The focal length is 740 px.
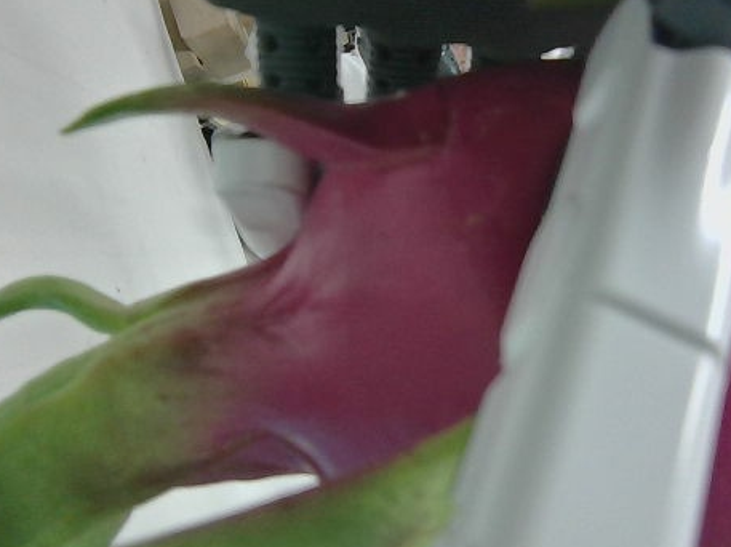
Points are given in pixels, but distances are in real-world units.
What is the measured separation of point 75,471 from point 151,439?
13mm

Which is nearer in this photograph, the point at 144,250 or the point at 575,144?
the point at 575,144

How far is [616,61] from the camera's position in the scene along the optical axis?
0.252 feet

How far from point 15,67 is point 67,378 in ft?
2.126

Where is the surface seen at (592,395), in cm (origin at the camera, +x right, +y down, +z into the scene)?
(2.1, 1.1, 6.7)

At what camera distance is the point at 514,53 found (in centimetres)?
10.4

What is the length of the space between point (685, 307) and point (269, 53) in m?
0.084

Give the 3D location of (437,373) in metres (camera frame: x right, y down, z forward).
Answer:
(0.010, 0.013, 0.100)

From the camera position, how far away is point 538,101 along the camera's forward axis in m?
0.099

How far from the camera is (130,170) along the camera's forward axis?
892 mm

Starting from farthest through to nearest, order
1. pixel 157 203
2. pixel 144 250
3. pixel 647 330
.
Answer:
pixel 157 203 → pixel 144 250 → pixel 647 330

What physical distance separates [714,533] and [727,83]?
0.054 meters

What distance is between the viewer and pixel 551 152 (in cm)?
9.6

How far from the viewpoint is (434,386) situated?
10.1cm

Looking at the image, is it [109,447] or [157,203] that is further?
[157,203]

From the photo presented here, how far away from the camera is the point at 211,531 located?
0.370 feet

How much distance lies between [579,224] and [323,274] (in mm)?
44

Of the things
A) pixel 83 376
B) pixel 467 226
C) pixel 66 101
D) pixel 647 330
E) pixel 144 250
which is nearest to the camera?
pixel 647 330

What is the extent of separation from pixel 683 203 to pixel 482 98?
0.130 ft

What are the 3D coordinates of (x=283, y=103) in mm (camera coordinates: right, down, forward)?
(-12, -26, 112)

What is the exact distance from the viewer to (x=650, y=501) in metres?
0.064

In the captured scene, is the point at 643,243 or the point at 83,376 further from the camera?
the point at 83,376

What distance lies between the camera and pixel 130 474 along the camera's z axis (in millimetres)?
116
